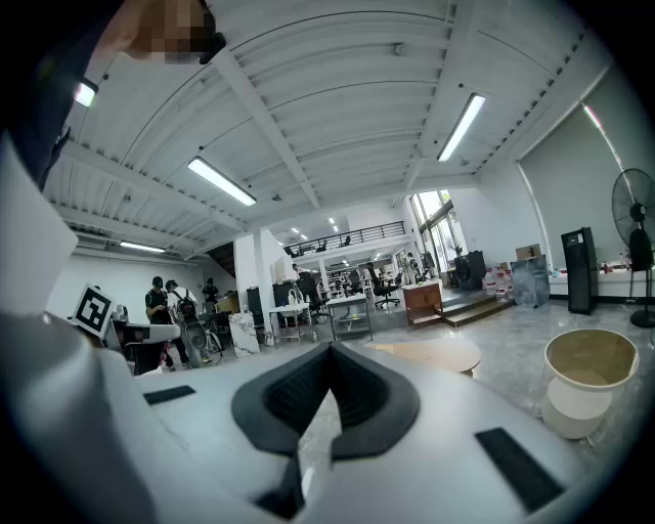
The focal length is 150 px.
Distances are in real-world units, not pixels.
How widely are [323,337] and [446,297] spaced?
278.0 cm

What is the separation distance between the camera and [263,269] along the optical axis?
10.448 ft

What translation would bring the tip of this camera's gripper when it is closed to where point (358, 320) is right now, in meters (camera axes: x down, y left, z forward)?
(0.969, -0.541, 2.792)

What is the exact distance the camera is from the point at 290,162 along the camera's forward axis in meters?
1.78

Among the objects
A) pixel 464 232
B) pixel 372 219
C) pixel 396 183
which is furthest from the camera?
pixel 372 219

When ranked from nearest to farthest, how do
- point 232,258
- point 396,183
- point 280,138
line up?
point 280,138
point 396,183
point 232,258

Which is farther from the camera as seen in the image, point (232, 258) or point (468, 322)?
point (232, 258)

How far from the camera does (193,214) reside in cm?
238.5

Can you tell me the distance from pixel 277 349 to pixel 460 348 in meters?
2.89

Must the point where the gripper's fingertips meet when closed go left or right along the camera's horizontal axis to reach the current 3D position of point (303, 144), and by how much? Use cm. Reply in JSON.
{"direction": "left", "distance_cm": 34.6}

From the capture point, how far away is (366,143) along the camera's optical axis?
178.1cm

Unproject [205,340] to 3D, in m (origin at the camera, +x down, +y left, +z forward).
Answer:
(1.254, 2.178, 2.123)

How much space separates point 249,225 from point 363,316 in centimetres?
317.7

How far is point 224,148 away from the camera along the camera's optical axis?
1.40 metres

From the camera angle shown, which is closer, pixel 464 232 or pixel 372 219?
pixel 464 232

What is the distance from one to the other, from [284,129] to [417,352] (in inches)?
100.48

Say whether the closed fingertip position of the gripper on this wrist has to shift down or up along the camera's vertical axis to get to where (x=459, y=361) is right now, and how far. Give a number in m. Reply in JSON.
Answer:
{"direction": "down", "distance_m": 0.531}

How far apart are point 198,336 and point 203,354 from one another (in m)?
0.59

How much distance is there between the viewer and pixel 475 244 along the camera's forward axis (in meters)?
3.24

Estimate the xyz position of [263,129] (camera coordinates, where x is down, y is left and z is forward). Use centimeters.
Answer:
(-139.7, 67.9, 119.1)

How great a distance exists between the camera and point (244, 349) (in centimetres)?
250.3

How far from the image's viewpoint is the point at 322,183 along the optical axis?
259.4 centimetres

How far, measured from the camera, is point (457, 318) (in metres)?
2.08

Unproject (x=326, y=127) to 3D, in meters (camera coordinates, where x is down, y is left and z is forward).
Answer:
(-1.665, 0.047, 1.477)

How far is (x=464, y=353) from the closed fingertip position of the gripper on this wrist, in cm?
123.9

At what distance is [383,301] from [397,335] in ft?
4.04

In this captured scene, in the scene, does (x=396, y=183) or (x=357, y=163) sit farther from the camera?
(x=396, y=183)
